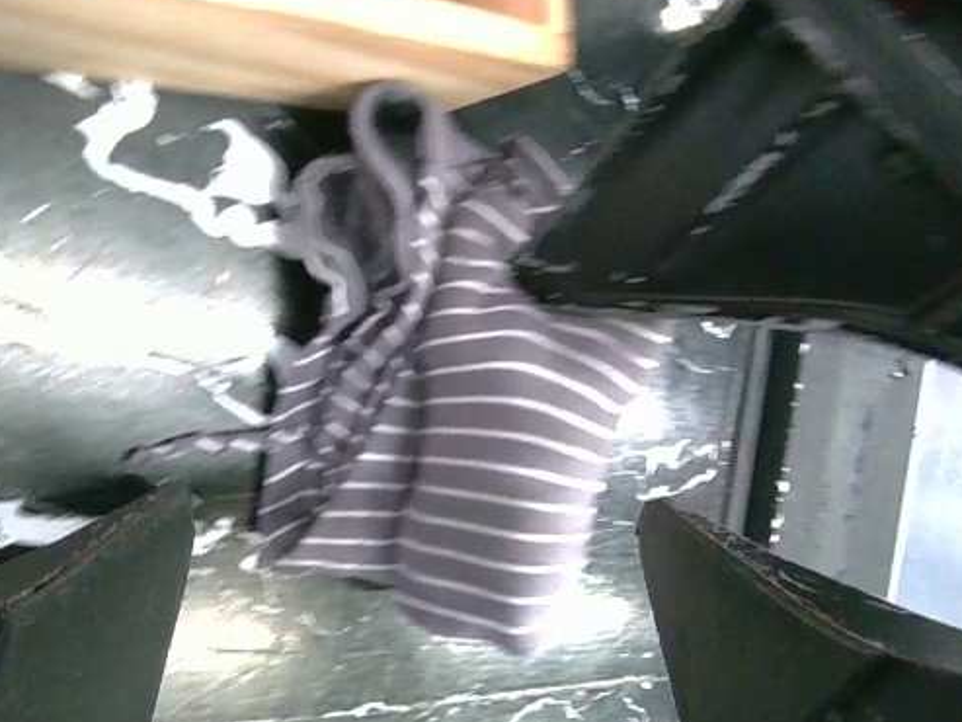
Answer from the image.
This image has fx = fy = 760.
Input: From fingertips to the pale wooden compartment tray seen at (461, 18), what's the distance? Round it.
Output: approximately 9 cm
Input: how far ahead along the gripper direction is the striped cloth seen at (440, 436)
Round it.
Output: approximately 2 cm
